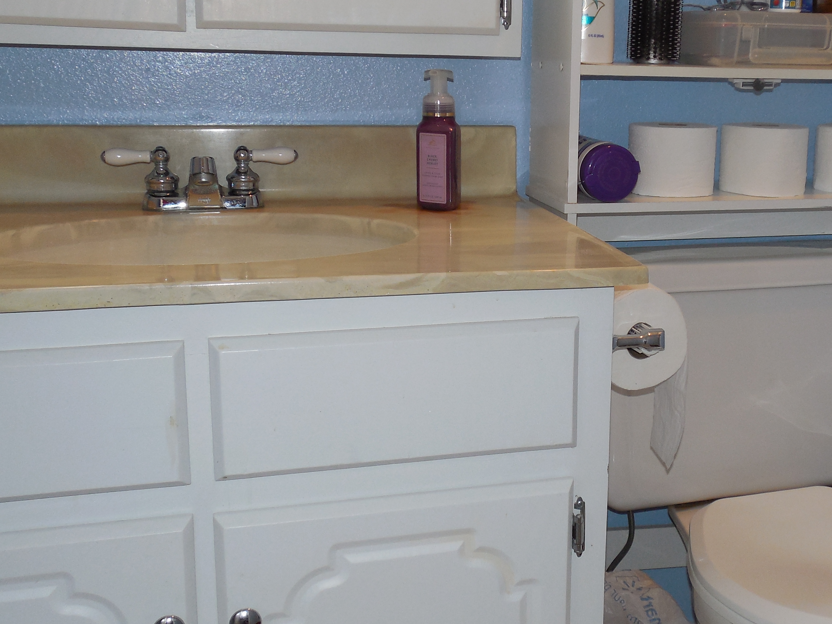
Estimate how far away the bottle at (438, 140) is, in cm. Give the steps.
Endpoints: (438, 69), (438, 211)
Actual size: about 19.3 cm
Apparent size = 211 - 69 = 142 px
Focal length: about 1060 px
Depth = focal length * actual size / apparent size = 1060 * 19.3 / 142 = 144.1 cm
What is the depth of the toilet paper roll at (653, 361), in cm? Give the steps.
Endpoints: (649, 284), (649, 388)
Actual size: about 12.5 cm
Apparent size = 388 - 284 = 104 px
Depth = focal length * actual size / apparent size = 1060 * 12.5 / 104 = 127.4 cm
